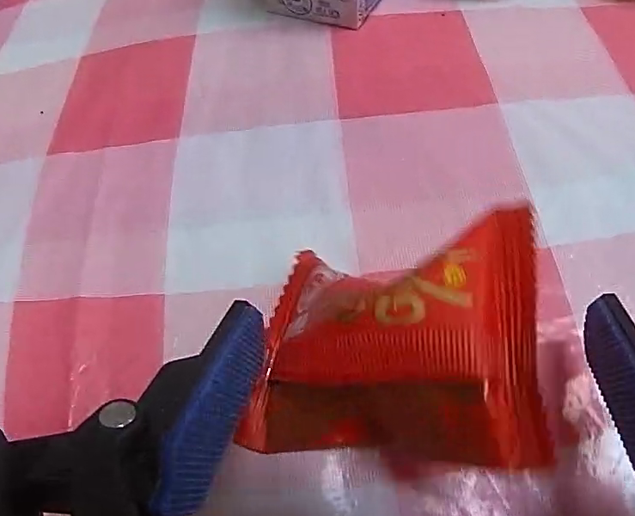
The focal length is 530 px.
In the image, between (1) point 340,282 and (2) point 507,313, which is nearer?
(2) point 507,313

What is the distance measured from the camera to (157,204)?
0.163 m

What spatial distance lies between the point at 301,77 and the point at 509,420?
5.30 inches

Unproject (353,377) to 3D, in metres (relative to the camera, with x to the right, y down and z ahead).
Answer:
(0.007, 0.025, 0.110)

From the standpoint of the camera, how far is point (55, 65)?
20.4cm

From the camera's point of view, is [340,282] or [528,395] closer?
[528,395]

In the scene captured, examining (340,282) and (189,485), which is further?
(340,282)

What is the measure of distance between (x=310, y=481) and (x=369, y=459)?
1.5cm

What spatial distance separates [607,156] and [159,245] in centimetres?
14.7

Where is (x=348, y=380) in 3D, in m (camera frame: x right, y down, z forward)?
(0.006, 0.026, 0.111)

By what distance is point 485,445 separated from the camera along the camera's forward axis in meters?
0.111

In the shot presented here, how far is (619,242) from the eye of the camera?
0.456ft

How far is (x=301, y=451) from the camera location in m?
0.124

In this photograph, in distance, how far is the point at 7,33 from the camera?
0.225 m

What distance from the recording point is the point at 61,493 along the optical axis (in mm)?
72

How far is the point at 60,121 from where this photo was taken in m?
0.187

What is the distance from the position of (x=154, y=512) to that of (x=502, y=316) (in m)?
0.084
